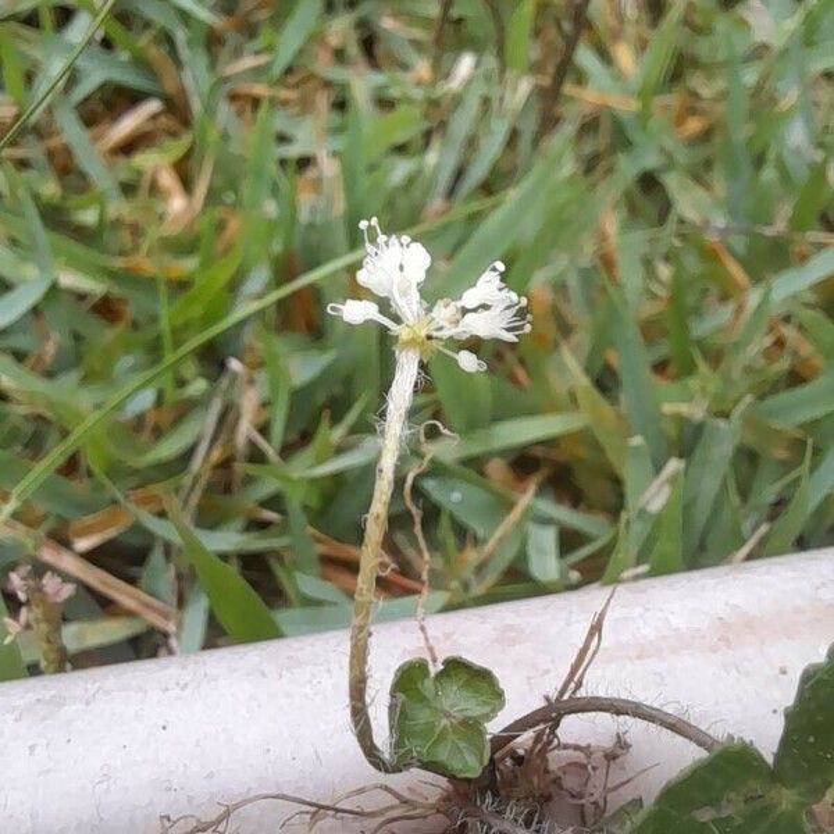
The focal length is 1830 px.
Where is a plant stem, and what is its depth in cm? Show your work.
Position in the image: (374, 548)
Edge pixels: (366, 756), (399, 352)
Size in pixels = sqrt((399 - 366)**2 + (756 - 352)**2) = 405 px
Physical size ~ 4.0 cm
Depth = focal length * physical size / size in pixels = 1830 * 4.0 / 405 = 18.1 cm
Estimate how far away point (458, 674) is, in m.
0.191
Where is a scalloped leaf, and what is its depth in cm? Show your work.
Position in the image: (724, 798)
Edge pixels: (642, 813), (795, 797)
Size in pixels = sqrt((795 - 642)**2 + (813 - 797)**2) = 154 px
Physical size ~ 1.5 cm
Depth = focal length * physical size / size in pixels = 1830 * 1.5 / 154 = 17.8 cm
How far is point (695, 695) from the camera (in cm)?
21.0
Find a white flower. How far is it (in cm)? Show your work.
Position in the image: (445, 316)
Edge pixels: (357, 273), (526, 332)
Size in pixels = sqrt((526 - 357)**2 + (332 - 273)**2) = 179 px
Physical size ~ 1.8 cm
Depth = focal length * physical size / size in pixels = 1830 * 1.8 / 179 = 18.4 cm
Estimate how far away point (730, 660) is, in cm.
21.4
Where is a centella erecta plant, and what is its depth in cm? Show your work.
Position in the image: (412, 346)
Edge pixels: (366, 755), (428, 255)
Size in pixels = sqrt((428 - 366)**2 + (755 - 255)**2) = 504 px
Physical size ~ 5.0 cm
Depth = focal length * physical size / size in pixels = 1830 * 5.0 / 504 = 18.2 cm
